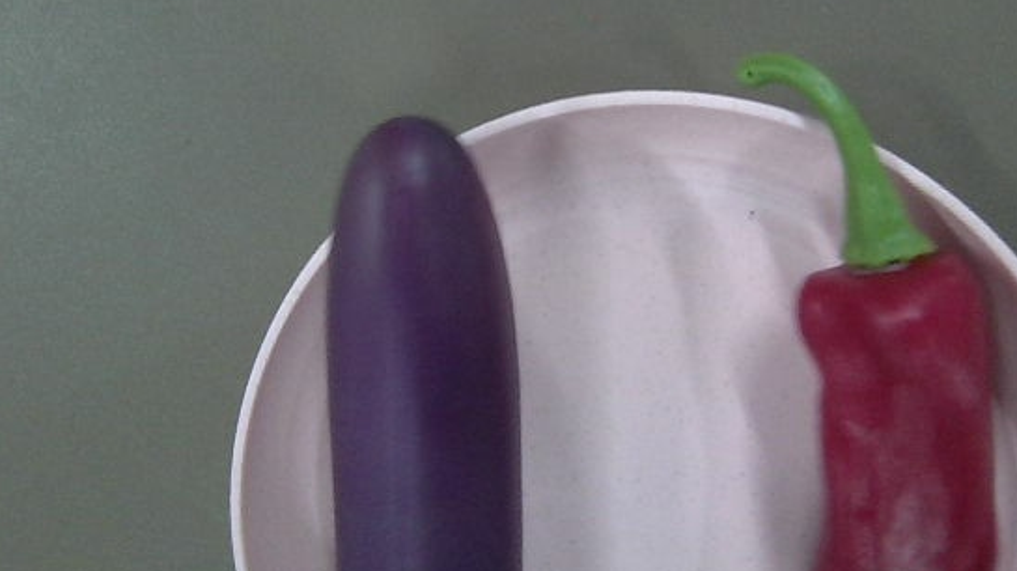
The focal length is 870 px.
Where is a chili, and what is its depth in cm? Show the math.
Position in the image: (896, 439)
Endpoints: (813, 354), (993, 334)
Size in the image = sqrt((993 - 813)**2 + (354 - 334)**2) = 181 px
True size ~ 4.0 cm
Distance from the camera = focal length * true size / size in the image = 870 * 4.0 / 181 = 19.2 cm
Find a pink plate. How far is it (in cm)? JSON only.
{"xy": [663, 364], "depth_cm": 21.7}
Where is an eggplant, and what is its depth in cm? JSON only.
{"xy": [424, 383], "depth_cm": 17.7}
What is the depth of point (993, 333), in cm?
19.5
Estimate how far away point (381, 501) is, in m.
0.175
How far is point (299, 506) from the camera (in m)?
0.221
